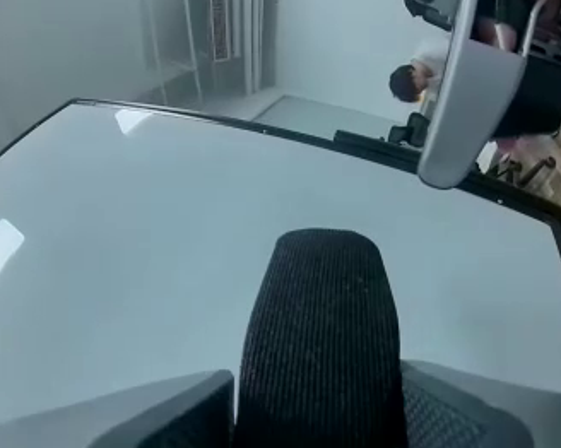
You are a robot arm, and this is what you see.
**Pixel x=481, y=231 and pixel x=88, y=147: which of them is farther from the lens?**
pixel x=88, y=147

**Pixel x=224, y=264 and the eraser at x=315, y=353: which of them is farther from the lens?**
pixel x=224, y=264

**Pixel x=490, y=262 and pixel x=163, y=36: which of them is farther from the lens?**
pixel x=163, y=36

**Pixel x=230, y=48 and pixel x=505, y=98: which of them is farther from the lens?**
pixel x=230, y=48

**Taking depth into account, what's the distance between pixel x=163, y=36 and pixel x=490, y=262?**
3485 mm

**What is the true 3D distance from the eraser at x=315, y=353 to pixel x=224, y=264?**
126 mm

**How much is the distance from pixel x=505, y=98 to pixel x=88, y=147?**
448 mm

